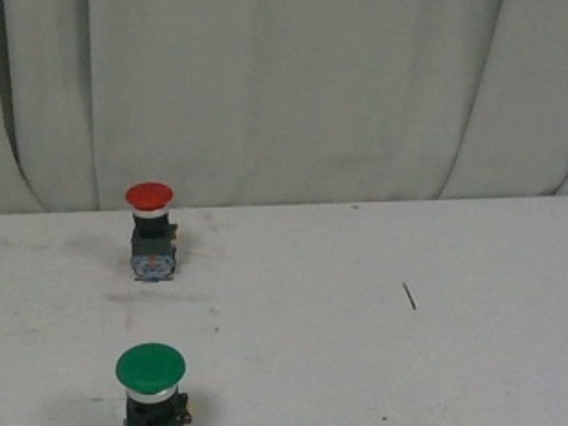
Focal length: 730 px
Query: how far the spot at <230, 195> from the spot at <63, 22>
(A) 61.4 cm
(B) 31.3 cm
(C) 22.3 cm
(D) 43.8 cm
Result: (C) 22.3 cm
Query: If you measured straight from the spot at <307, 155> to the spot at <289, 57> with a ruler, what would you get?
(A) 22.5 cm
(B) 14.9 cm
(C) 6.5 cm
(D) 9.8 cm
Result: (D) 9.8 cm
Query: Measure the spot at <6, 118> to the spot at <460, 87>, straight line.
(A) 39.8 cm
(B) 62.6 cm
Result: (A) 39.8 cm
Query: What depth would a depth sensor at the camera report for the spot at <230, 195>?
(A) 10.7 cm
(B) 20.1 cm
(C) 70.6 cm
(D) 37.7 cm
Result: (C) 70.6 cm
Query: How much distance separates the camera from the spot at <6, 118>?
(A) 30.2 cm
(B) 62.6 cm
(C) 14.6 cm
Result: (B) 62.6 cm
